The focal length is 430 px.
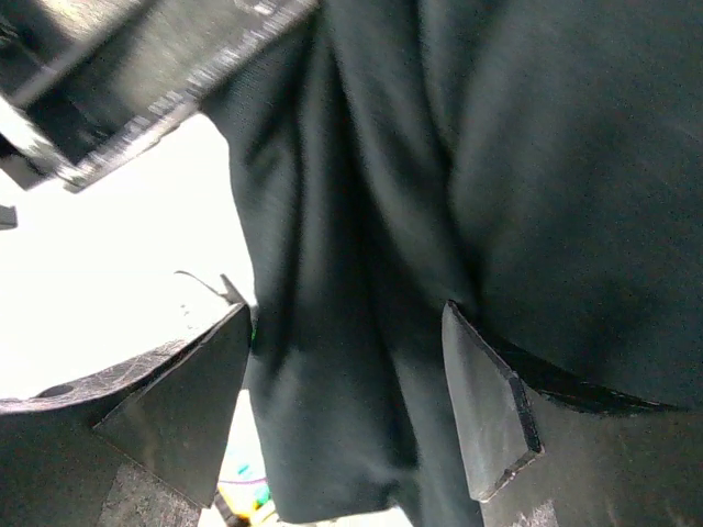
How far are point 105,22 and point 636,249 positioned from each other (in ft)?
0.436

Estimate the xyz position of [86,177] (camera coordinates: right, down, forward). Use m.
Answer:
(-0.075, -0.023, 0.117)

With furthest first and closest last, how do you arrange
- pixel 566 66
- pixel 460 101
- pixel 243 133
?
pixel 243 133 > pixel 460 101 > pixel 566 66

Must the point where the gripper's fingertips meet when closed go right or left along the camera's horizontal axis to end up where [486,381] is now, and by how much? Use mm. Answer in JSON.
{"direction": "right", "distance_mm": 33}

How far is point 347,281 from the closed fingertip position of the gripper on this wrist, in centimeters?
1.1

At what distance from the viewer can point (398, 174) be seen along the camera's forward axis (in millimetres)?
122

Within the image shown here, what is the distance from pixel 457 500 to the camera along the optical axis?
0.605ft

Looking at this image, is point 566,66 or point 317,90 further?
point 317,90

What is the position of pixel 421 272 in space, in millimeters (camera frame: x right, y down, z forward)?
(19, 4, 138)

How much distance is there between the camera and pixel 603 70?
0.251 ft

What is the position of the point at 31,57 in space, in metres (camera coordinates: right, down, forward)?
(-0.088, -0.054, 0.114)

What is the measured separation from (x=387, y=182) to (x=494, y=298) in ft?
0.153

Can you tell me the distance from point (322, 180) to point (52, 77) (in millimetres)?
74

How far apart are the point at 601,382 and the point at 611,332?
18mm

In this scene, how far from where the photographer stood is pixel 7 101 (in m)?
0.108

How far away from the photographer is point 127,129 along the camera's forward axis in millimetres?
112

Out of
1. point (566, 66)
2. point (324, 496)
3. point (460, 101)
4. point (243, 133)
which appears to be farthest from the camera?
point (324, 496)

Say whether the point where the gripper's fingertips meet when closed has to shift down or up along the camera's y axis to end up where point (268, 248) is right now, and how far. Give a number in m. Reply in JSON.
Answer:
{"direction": "up", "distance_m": 0.023}

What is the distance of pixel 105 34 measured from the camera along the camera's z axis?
0.346ft

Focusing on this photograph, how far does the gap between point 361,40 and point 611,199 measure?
6.9cm

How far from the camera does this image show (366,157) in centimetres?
12.6

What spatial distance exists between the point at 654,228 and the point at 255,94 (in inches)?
3.98

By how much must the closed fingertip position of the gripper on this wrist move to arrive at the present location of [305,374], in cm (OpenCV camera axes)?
(-1.6, 2.6, 2.0)

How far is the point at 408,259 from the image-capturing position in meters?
0.138

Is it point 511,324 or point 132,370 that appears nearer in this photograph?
point 132,370

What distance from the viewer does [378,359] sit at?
16.8 cm
